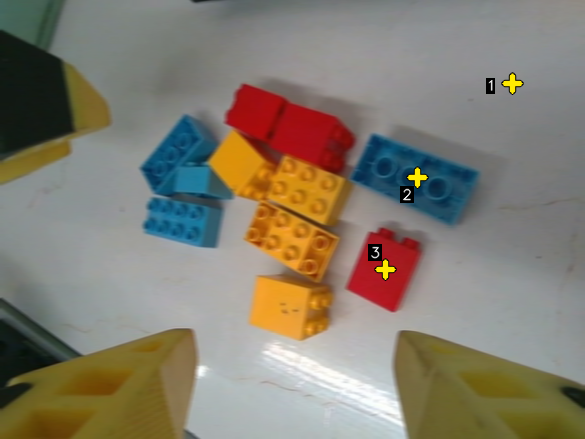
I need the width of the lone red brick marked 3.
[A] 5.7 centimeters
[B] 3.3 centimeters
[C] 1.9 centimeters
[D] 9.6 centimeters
[B]

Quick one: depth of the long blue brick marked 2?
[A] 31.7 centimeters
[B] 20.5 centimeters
[B]

